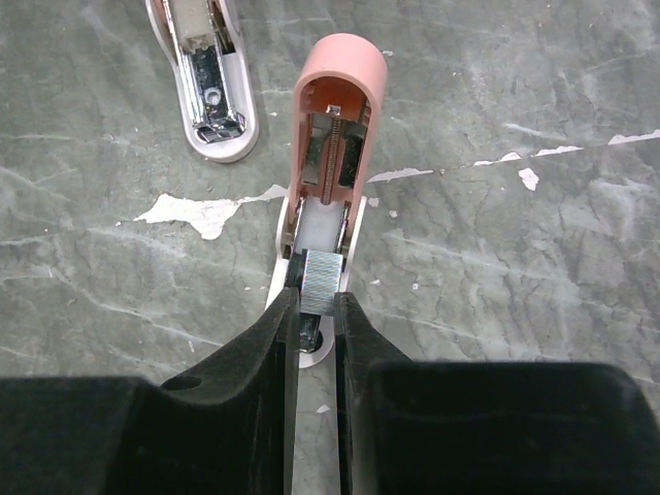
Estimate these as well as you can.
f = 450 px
Distance of the spot at <350, 141> relative to the spot at <547, 75>? [centimetres]
=> 9.4 centimeters.
From where this photo was taken, how far away is the spot at <517, 236>? [centimetres]
=> 17.0 centimeters.
Which one is more distant from the lens: the spot at <459, 321> or the spot at <350, 141>?
=> The spot at <459, 321>.
I want to know how far the spot at <95, 178> is from the camera. [centimetres]
=> 17.8 centimeters.
Could you figure out which of the spot at <263, 386> and the spot at <270, 101> is farther away?
=> The spot at <270, 101>.
Measure the spot at <95, 178> to the spot at <270, 101>, straight line. [centimetres]
=> 7.6 centimeters.
depth from camera for the spot at <547, 75>
[centimetres]
=> 17.1 centimeters.
